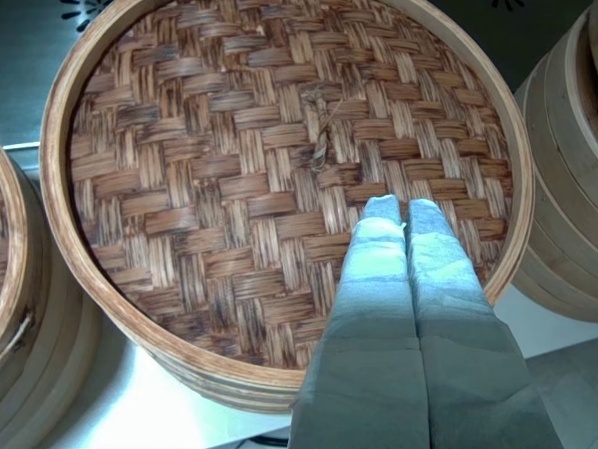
Camera-wise, the point at (x=567, y=410) or the point at (x=122, y=150), which is closer? -> the point at (x=122, y=150)
From where the camera stands, is the point at (x=518, y=47) or the point at (x=139, y=52) closer? -> the point at (x=139, y=52)
distance camera the point at (x=399, y=58) -> 30.8 centimeters
Now find how far the point at (x=122, y=150) is from the point at (x=139, y=52). -> 6.1 centimeters
Which of the point at (x=59, y=396) or the point at (x=581, y=9) is the shorter distance from the camera? -> the point at (x=59, y=396)
